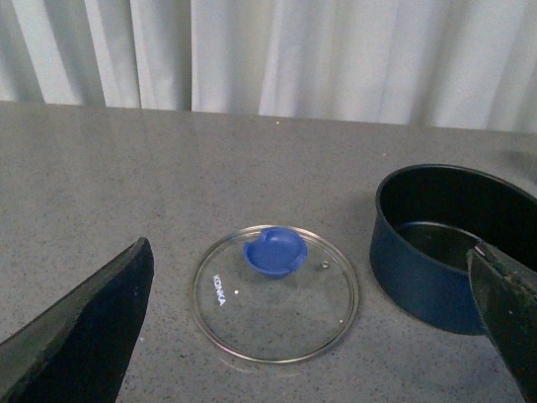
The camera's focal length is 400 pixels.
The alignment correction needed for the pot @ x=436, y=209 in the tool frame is 190 mm to the right and 205 mm down.
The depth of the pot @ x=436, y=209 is 469 mm.
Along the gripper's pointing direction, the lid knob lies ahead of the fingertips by 208 mm.
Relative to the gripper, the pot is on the right.
